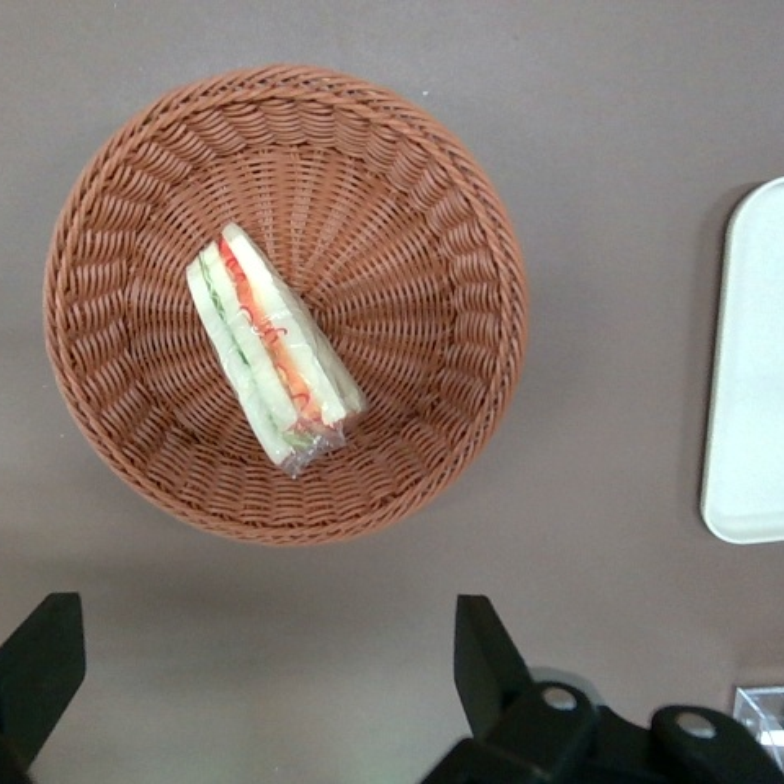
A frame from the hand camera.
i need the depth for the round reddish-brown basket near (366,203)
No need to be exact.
40 cm
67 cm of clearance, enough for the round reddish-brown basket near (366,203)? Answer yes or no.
yes
